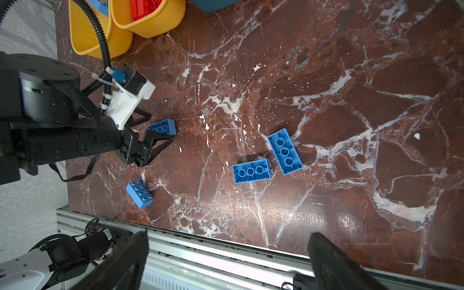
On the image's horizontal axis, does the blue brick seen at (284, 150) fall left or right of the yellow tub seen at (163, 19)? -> Right.
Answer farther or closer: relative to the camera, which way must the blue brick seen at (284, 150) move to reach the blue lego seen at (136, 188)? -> Farther.
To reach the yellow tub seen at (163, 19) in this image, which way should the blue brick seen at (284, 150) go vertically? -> Up.
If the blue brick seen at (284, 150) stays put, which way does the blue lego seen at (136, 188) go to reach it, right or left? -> Right.
